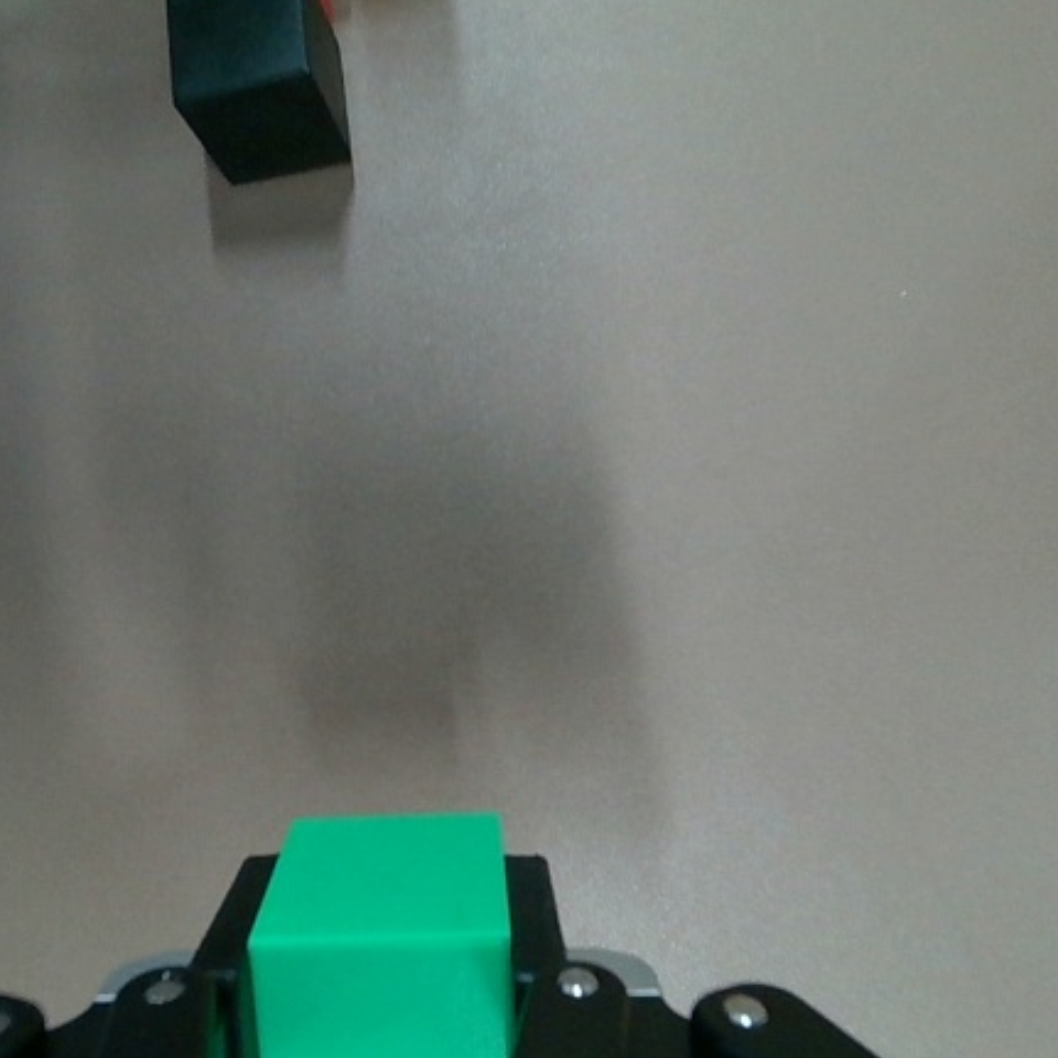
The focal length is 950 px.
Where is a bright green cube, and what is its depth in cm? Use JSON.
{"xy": [384, 926], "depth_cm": 12.7}
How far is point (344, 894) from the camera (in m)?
0.14
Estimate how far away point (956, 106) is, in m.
0.25
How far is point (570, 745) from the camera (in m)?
0.24
